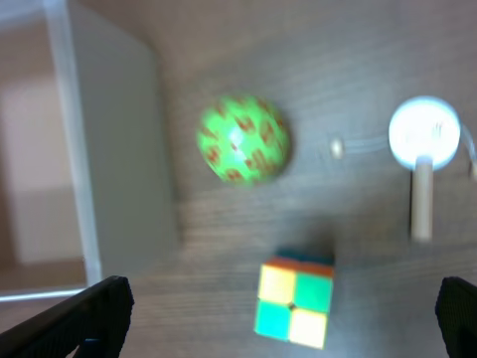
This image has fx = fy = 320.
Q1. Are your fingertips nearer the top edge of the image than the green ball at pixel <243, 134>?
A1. No.

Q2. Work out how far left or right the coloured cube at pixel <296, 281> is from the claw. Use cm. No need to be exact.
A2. Right by 1 cm.

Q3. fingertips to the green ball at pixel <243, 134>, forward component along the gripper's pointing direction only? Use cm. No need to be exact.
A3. 13 cm.

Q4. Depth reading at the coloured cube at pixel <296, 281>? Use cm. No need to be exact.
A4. 22 cm.

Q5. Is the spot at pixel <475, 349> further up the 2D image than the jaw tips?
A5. No.

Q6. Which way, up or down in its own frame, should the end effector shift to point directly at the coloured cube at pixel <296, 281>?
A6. Down.

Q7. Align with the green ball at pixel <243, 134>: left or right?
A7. Left.

